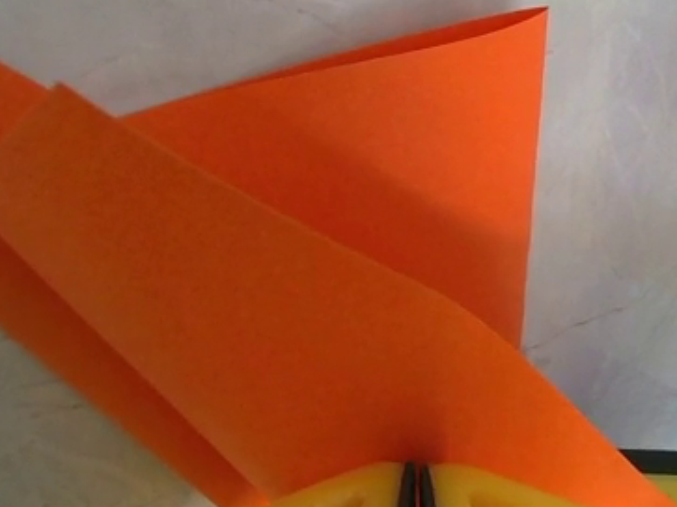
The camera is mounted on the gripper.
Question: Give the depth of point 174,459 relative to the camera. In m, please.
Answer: Around 0.087 meters.

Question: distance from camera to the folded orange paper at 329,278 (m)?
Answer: Around 0.080 meters.

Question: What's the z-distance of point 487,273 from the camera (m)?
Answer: Around 0.114 meters.

